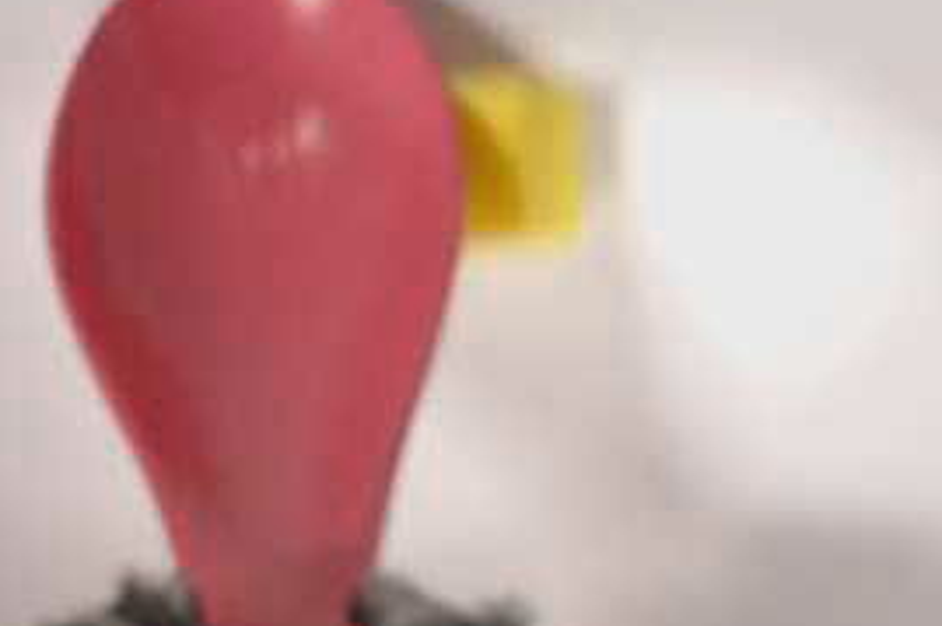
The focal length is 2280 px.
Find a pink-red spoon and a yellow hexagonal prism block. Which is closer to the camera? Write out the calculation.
Pink-red spoon: at (264, 267), depth ≈ 17.9 cm
Yellow hexagonal prism block: at (530, 155), depth ≈ 22.7 cm
Depths: 17.9 < 22.7
Closer: pink-red spoon
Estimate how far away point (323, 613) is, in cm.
16.2
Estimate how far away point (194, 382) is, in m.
0.175
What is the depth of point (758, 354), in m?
0.223
